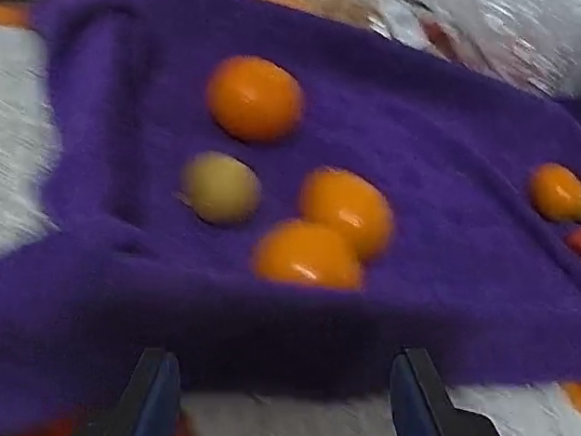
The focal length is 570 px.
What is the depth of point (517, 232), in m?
0.293
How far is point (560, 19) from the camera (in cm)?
40.7
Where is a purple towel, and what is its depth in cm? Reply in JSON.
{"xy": [39, 333], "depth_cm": 12.6}
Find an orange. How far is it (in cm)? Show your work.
Location: (256, 98)
Edges: (211, 79), (296, 121)
Size in the image = sqrt((296 - 211)^2 + (121 - 79)^2) = 95 px
Physical size: about 4.2 cm
Distance = focal length * physical size / size in the image = 570 * 4.2 / 95 = 25.2 cm
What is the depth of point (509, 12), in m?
0.425
